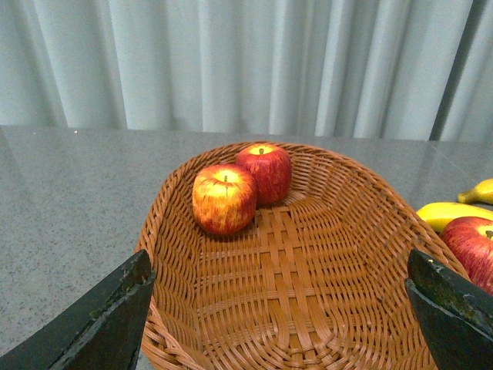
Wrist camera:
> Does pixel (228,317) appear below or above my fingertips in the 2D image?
below
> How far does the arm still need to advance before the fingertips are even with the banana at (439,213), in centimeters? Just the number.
21.1
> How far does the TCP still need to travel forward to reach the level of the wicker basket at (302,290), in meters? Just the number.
0.111
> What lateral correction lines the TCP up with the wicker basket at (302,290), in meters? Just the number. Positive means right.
+0.040
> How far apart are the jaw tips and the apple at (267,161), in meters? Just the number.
0.249
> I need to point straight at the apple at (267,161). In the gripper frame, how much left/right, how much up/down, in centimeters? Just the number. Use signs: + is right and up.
+1.5, -7.6
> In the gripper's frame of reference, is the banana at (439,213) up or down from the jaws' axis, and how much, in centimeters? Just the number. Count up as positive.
-13.0
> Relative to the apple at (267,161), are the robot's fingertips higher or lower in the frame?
lower
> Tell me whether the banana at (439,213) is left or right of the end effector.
right
